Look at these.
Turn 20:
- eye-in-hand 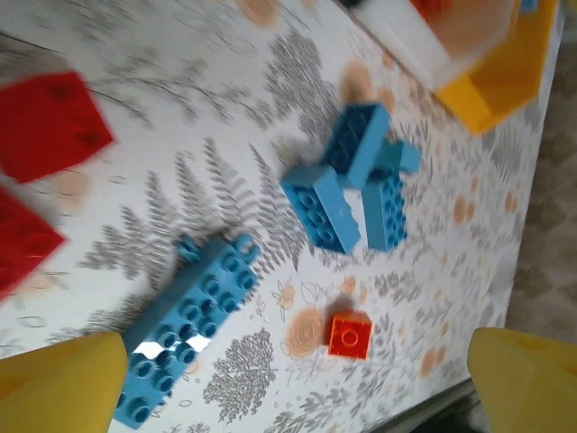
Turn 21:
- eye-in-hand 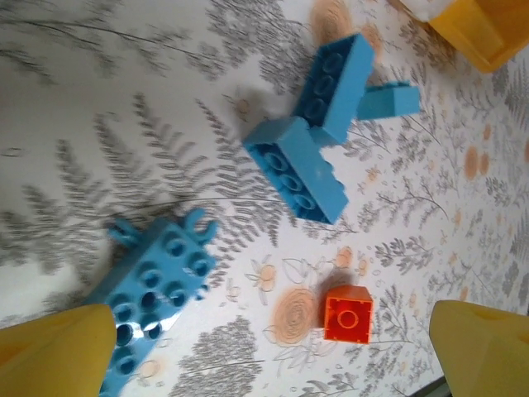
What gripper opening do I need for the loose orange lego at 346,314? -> around 1.3 in
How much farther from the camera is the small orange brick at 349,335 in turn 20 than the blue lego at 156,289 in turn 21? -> 5.8 in
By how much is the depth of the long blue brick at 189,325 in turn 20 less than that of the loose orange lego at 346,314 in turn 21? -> 1.7 in
